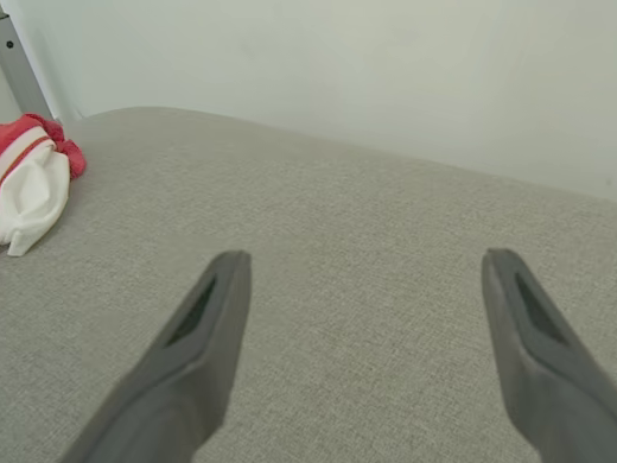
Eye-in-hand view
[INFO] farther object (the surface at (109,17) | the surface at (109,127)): The surface at (109,17).
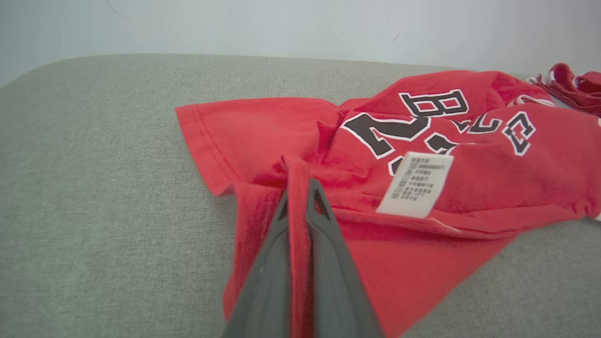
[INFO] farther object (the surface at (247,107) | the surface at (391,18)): The surface at (391,18).
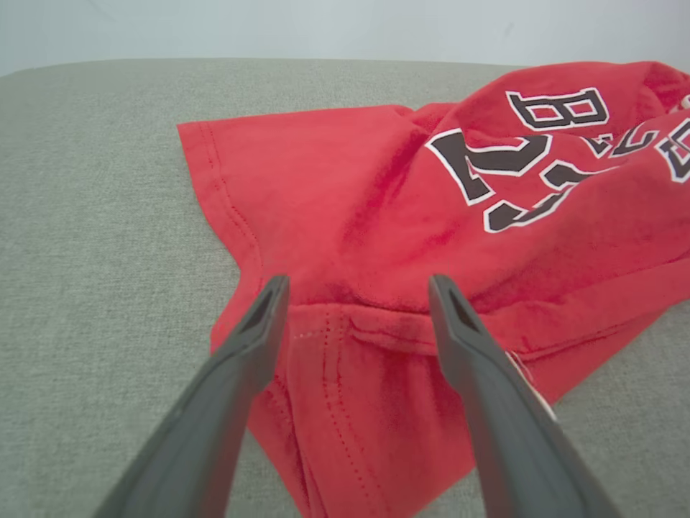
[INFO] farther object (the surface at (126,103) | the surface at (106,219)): The surface at (126,103).
